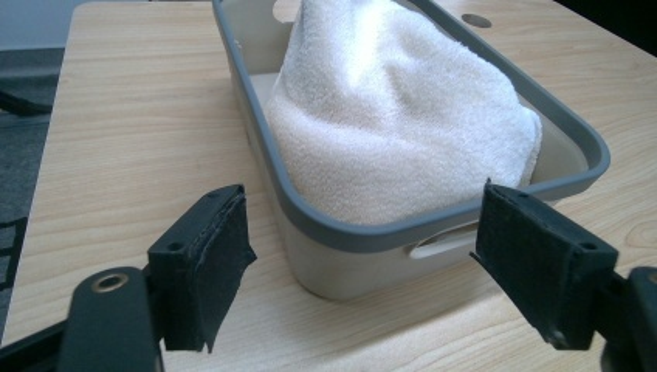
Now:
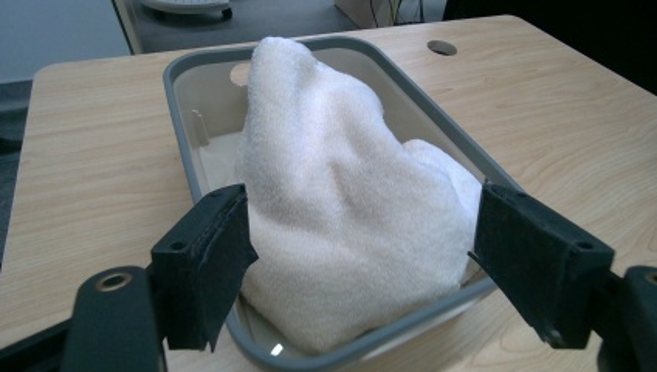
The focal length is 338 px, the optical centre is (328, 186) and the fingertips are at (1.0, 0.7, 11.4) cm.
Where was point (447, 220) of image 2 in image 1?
[509, 118]
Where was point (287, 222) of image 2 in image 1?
[338, 120]
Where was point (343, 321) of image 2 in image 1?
[396, 211]
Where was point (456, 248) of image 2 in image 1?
[515, 149]
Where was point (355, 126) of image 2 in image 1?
[411, 34]
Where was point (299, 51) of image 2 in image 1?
out of view
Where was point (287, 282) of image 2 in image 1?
[338, 173]
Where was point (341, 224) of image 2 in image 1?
[396, 121]
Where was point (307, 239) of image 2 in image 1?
[360, 135]
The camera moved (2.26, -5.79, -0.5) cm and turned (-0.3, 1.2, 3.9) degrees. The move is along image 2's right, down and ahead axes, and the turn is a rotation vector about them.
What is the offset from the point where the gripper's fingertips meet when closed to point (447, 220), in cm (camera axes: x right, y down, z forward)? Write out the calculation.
Match in image 1: (509, 118)
Lens distortion: small
Corrected for the turn = (509, 118) rotated by (0.3, -1.2, -3.9) degrees = (495, 105)
Disparity in y = 105 - 220 = -115 px
Pixels from centre = 105 - 186 = -81 px
Depth = (focal length × move down - pixels from centre × move ahead) / disparity = (338 × (-5.79) - (-81) × (-0.5)) / (-115) = (-1957.02 - 40.5) / (-115) = -1997.52 / (-115) = 17.4 cm
Right of the camera = (x - centre x) × depth / focal length = (447 - 328) × 17.4 / 338 = 6.1 cm
Down from the camera = (y - centre y) × depth / focal length = (220 - 186) × 17.4 / 338 = 1.8 cm
From the fingertips = (right, down, depth) - fingertips = (6.1, 1.8, 17.4) - (1.0, 0.7, 11.4) = (5.1, 1.1, 6.0) cm
If I closed now, would that point be between the fingertips? no
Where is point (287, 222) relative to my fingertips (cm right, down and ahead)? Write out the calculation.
Match in image 1: (338, 120)
Lens distortion: small
Corrected for the turn = (338, 120) rotated by (0.3, -1.2, -3.9) degrees = (326, 118)
Disparity in y = 118 - 222 = -104 px
Pixels from centre = 118 - 186 = -68 px
Depth = (focal length × move down - pixels from centre × move ahead) / disparity = (338 × (-5.79) - (-68) × (-0.5)) / (-104) = (-1957.02 - 34) / (-104) = -1991.02 / (-104) = 19.1 cm
Right of the camera = (x - centre x) × depth / focal length = (287 - 328) × 19.1 / 338 = -2.3 cm
Down from the camera = (y - centre y) × depth / focal length = (222 - 186) × 19.1 / 338 = 2.0 cm
From the fingertips = (right, down, depth) - fingertips = (-2.3, 2.0, 19.1) - (1.0, 0.7, 11.4) = (-3.3, 1.3, 7.7) cm
If I closed now, would that point be between the fingertips? no
